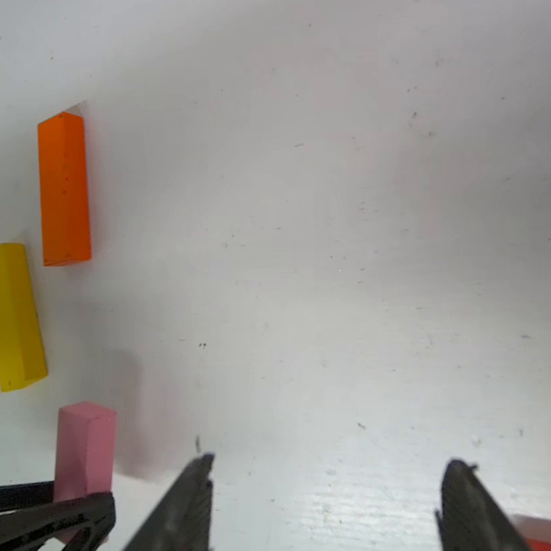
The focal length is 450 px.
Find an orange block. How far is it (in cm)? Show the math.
Location: (64, 172)
Edges: (59, 114), (68, 263)
Size in the image = sqrt((68 - 59)^2 + (263 - 114)^2) = 149 px
Real size ≈ 8.9 cm
Depth = focal length * real size / size in the image = 450 * 8.9 / 149 = 26.9 cm
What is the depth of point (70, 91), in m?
0.295
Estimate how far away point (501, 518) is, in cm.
7.8
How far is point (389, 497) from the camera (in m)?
0.188
